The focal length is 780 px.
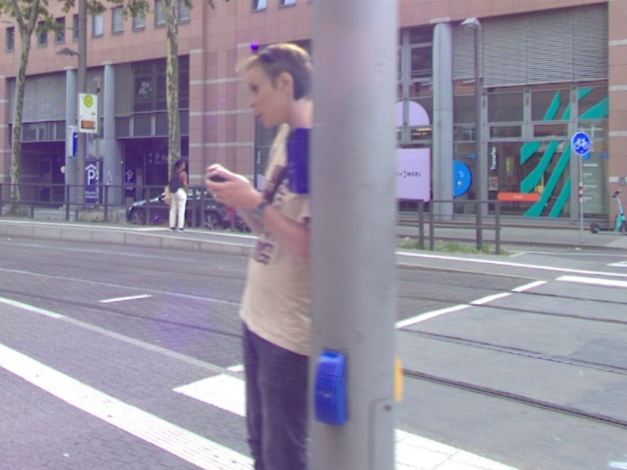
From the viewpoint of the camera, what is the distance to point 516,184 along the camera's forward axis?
32.6 metres

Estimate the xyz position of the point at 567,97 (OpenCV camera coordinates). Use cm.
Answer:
(789, -432, 2618)

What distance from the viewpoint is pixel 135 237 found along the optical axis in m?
16.2

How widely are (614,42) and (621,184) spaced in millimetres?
4182

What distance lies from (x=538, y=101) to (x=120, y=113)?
744 inches

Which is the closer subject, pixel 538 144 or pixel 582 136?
pixel 582 136

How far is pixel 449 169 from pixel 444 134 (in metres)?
1.20

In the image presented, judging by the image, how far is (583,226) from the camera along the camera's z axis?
22.3 meters

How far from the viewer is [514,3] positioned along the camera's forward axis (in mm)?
26361

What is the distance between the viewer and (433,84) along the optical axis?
3239 cm

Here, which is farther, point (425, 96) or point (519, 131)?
point (519, 131)

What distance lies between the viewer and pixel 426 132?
1226 inches

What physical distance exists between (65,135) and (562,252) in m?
26.1

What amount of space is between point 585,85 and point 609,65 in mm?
1071

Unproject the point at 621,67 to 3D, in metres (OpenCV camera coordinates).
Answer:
(9.08, -4.96, 24.91)

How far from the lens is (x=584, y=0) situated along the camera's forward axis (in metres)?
25.3

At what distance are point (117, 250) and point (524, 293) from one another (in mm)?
8432

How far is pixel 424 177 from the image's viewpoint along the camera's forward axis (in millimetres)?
28622

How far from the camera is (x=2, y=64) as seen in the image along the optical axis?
40118mm

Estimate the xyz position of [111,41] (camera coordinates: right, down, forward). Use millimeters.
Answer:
(-9644, -8989, 35769)

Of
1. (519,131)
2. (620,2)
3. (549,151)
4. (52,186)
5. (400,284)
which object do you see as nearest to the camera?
(400,284)

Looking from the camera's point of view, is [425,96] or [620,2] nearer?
[620,2]

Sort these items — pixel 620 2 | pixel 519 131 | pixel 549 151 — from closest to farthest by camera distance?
pixel 620 2 → pixel 549 151 → pixel 519 131
